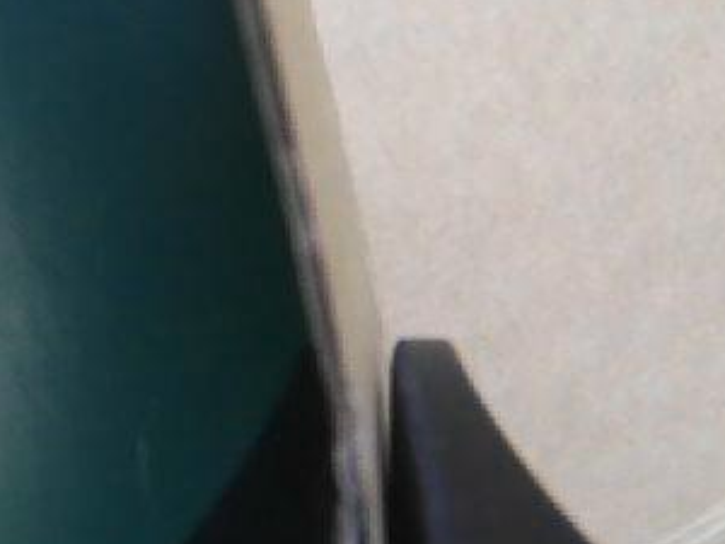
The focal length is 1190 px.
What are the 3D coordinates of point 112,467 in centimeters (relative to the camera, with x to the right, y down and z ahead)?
(-5.4, 4.1, 26.5)

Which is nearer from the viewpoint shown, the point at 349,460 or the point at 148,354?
the point at 349,460

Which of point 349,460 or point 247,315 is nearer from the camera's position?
point 349,460

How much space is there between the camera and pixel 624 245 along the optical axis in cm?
26.2

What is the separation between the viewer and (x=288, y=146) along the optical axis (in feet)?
0.830

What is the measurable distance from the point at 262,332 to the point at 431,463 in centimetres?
16.9

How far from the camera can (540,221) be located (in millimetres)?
259

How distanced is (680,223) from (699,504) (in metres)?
0.063

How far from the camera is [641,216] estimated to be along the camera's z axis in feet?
0.857

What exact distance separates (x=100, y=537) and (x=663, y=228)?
0.139 m

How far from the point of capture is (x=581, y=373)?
0.266m

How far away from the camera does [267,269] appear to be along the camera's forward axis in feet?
0.848

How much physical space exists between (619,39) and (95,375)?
13.3 centimetres

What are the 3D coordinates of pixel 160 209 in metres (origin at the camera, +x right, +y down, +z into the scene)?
(-0.043, -0.013, 0.254)

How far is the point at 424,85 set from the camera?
0.825ft

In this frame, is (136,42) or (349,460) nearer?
(349,460)

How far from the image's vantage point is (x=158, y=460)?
265mm

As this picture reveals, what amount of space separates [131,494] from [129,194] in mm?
65

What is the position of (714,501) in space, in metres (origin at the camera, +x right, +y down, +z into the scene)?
(0.078, 0.050, 0.275)

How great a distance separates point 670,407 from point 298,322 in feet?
0.276

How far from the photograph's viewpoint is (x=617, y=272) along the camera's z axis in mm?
263
